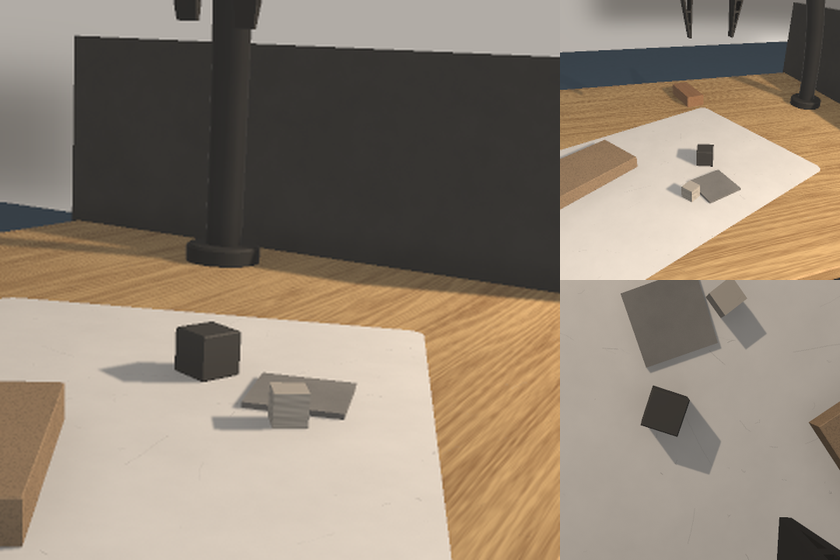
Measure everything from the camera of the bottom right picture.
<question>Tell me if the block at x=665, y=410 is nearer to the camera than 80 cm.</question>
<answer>Yep.</answer>
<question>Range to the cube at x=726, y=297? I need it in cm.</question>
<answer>Roughly 33.6 cm.</answer>
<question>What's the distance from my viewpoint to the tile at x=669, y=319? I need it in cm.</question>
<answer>Roughly 35.2 cm.</answer>
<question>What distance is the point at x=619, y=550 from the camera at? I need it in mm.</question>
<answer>Roughly 390 mm.</answer>
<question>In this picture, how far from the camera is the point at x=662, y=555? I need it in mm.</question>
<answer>Roughly 396 mm.</answer>
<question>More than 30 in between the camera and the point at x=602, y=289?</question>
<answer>Nope.</answer>
